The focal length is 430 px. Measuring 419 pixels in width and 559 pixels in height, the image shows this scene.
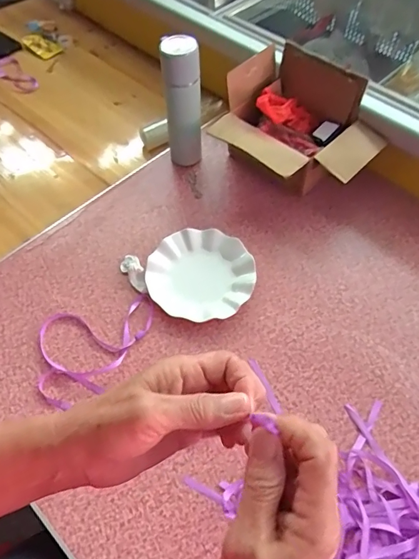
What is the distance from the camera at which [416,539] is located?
53.1cm

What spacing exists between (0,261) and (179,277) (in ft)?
1.085

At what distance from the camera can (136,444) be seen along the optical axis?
26.4 cm

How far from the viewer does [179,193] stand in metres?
0.867

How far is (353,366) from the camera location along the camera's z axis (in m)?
0.672

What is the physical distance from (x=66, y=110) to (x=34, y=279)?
0.519 m

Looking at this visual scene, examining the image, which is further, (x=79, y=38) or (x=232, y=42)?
(x=79, y=38)

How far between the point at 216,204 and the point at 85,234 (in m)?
0.258

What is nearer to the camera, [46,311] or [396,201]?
[46,311]

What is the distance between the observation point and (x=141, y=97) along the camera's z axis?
3.553ft

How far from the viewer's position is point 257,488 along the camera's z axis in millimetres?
250

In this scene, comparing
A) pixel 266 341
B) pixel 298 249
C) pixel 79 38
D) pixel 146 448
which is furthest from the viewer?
pixel 79 38

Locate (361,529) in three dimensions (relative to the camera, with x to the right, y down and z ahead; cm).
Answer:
(19.0, 31.1, 53.9)

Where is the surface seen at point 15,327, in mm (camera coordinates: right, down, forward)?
(-320, 79, 713)

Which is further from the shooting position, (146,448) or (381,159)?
(381,159)

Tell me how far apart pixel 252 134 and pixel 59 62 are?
2.231ft

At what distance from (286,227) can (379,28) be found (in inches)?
64.29

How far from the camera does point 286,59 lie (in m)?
0.834

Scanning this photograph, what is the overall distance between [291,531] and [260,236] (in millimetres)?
611

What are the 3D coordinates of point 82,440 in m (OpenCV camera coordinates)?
(-0.079, 0.100, 0.268)

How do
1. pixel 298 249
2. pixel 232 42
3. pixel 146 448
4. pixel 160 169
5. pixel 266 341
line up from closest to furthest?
1. pixel 146 448
2. pixel 266 341
3. pixel 298 249
4. pixel 160 169
5. pixel 232 42

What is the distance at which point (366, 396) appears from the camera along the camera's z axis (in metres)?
0.647

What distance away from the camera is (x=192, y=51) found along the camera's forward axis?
2.337 ft
